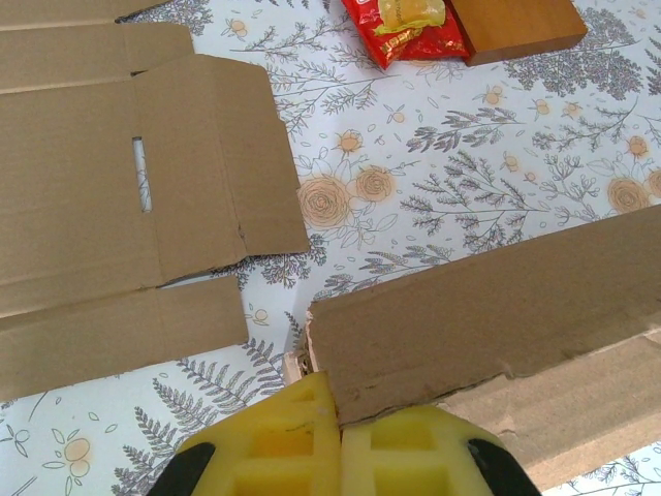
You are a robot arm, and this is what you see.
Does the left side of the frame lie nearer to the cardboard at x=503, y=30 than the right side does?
No

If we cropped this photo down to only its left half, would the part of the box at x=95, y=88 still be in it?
Yes

